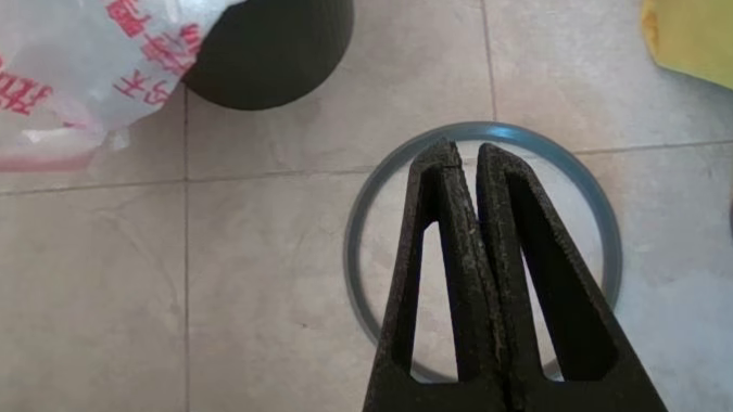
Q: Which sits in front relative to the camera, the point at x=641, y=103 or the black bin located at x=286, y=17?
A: The black bin located at x=286, y=17.
